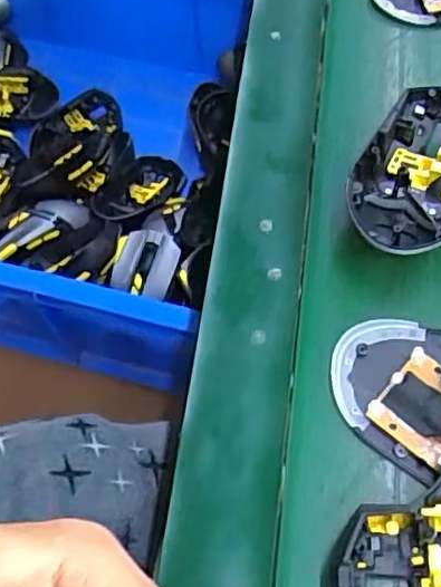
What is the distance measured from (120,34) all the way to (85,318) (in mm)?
431

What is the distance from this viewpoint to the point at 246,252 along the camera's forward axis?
0.371m

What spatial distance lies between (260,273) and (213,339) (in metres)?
0.044

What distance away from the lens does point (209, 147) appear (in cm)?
76.7

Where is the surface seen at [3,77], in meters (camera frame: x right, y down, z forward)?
(-0.266, -0.268, 0.850)

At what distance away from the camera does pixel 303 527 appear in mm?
309

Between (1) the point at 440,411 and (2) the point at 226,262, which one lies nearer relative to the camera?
(1) the point at 440,411

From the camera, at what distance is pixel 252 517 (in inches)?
12.17

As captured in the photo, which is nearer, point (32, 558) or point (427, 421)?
point (32, 558)

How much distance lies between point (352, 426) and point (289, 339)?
0.055 m

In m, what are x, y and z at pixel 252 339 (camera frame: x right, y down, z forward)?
(0.017, 0.024, 0.348)

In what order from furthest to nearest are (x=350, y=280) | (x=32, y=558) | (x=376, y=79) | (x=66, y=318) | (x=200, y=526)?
(x=66, y=318), (x=376, y=79), (x=350, y=280), (x=200, y=526), (x=32, y=558)

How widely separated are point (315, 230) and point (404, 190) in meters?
0.055

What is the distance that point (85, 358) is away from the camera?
715 mm

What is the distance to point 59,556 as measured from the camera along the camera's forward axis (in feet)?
0.619

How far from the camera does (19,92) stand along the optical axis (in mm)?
859

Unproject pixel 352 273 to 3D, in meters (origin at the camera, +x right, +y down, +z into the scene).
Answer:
(0.073, -0.011, 0.364)

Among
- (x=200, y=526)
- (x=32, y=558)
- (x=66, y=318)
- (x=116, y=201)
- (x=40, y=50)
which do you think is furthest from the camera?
(x=40, y=50)

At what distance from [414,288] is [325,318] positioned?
0.167ft

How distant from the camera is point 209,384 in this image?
1.126ft

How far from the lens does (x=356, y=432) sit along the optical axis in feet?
1.051

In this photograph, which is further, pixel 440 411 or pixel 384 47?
pixel 384 47

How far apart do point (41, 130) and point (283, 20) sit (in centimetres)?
43.4
